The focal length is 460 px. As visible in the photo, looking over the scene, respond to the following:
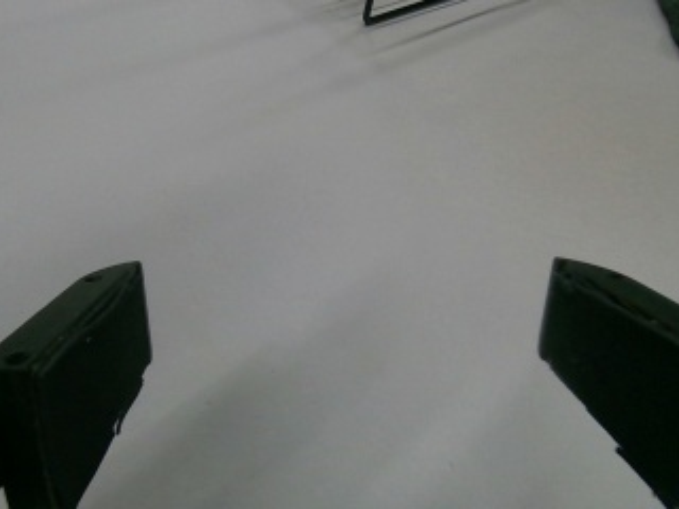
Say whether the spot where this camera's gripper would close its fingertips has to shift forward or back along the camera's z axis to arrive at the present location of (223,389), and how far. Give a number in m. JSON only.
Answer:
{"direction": "forward", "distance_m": 0.022}

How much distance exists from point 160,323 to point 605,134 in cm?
25.1

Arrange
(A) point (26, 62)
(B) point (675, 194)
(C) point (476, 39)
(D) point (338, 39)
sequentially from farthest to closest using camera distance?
(C) point (476, 39), (D) point (338, 39), (B) point (675, 194), (A) point (26, 62)

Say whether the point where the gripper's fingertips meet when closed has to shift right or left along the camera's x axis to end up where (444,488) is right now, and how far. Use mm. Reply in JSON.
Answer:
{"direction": "right", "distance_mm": 30}

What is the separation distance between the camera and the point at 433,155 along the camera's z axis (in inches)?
8.79

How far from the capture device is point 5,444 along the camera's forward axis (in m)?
0.06

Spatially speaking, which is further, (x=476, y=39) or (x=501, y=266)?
(x=476, y=39)

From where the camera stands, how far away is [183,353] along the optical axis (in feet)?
0.46

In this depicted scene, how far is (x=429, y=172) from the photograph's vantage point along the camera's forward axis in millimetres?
215

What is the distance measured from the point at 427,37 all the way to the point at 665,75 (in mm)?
162

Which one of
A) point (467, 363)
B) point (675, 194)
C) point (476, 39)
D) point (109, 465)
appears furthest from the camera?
point (476, 39)

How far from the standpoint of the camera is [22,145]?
0.582 feet

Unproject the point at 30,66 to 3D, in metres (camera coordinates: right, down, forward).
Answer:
(-0.149, -0.091, 0.208)

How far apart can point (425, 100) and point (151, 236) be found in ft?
0.53

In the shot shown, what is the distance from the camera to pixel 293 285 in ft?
0.54

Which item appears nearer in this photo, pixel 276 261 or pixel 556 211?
pixel 276 261

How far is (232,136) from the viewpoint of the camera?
0.20m

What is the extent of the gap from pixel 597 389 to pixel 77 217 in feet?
0.54

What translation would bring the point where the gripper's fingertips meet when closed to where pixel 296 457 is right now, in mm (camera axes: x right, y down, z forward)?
(-11, 49, 14)

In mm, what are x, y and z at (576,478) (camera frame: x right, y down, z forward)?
(69, 66, 142)

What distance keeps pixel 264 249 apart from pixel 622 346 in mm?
120

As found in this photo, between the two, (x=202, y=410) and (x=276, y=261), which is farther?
(x=276, y=261)

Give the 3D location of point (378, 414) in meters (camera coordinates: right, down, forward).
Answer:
(0.011, 0.049, 0.141)

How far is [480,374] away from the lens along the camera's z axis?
0.16 meters

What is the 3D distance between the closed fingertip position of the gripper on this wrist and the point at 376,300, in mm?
55

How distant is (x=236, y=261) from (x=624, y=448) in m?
0.12

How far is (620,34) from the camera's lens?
0.35m
